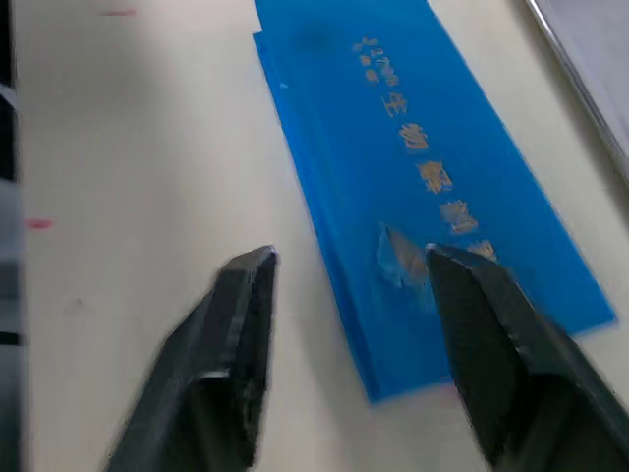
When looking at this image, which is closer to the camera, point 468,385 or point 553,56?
point 468,385

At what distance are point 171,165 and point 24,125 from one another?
2.48 inches

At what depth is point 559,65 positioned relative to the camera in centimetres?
19.6

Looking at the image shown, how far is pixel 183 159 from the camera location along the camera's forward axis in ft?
0.510

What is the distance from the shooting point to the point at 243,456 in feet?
0.221

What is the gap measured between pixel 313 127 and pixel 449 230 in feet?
0.217

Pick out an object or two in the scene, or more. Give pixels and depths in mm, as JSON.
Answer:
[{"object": "blue pack", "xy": [432, 167], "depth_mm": 142}]

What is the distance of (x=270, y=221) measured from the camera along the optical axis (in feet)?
0.483

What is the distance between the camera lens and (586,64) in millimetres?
199

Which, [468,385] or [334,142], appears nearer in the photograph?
[468,385]

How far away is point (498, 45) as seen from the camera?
7.76 inches

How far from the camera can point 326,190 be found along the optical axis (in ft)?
0.470

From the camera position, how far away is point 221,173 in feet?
0.506

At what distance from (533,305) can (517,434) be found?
0.83 inches

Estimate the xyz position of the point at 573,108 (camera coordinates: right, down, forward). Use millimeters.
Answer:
(127, -60, 186)

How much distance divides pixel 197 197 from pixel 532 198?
0.126 metres

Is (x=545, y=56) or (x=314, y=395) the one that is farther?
(x=545, y=56)

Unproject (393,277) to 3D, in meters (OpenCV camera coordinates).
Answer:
(0.026, 0.015, 0.124)
